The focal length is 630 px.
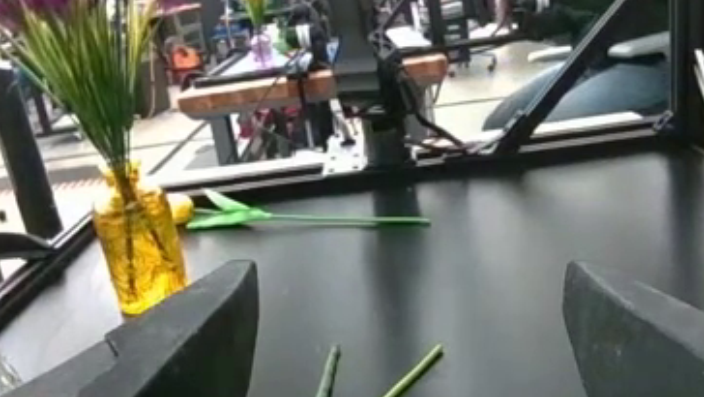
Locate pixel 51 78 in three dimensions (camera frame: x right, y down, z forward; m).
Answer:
(-0.220, -0.088, 0.458)

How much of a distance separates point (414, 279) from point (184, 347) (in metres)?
0.46

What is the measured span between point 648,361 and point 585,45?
2.281 ft

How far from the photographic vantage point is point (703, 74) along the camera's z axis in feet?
2.28

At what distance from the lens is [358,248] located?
60.1cm

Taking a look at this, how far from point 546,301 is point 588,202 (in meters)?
0.19

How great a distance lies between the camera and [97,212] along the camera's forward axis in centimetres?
51.3

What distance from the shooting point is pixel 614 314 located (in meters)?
0.09

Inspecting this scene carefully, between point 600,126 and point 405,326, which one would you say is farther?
point 600,126

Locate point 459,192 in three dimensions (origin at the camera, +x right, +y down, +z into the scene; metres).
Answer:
(0.119, -0.007, 0.693)

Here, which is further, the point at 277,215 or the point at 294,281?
the point at 277,215

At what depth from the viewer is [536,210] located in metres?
0.62

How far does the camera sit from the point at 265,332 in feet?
1.59

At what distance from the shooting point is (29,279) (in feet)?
2.05

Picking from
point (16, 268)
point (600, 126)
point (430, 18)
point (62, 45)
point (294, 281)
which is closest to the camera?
point (62, 45)

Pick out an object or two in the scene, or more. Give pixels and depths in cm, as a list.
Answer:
- table [494,285]: 49.4 cm

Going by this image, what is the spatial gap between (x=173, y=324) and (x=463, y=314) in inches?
15.88

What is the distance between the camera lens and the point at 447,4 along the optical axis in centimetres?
244.0
